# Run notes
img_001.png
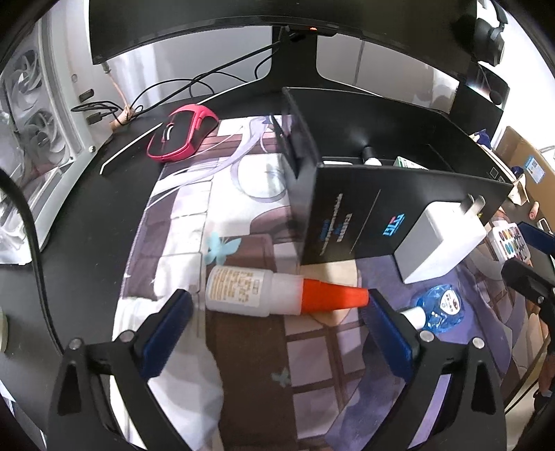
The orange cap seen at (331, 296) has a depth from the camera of 99 millimetres.
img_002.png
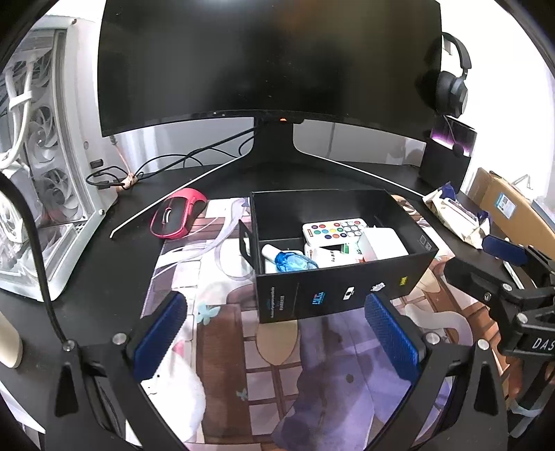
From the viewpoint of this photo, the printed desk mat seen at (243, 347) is 167 millimetres away.
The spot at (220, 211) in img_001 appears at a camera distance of 159 millimetres.
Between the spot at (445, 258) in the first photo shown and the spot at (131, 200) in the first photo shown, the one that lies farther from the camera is the spot at (131, 200) in the first photo shown.
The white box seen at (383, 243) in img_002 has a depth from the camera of 210 millimetres.
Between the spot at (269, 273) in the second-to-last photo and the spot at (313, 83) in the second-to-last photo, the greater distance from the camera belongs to the spot at (313, 83) in the second-to-last photo.
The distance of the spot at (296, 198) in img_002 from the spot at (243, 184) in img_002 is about 191 millimetres.
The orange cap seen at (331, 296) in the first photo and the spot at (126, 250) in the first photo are 150 millimetres apart.
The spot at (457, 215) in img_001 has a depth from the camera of 84 millimetres.
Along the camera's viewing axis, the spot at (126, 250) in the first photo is 136 millimetres out.
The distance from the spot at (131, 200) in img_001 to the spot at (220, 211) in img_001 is 100 millimetres.
